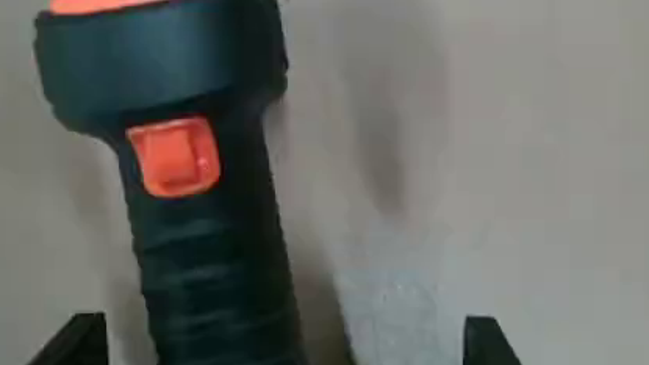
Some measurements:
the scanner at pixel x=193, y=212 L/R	left
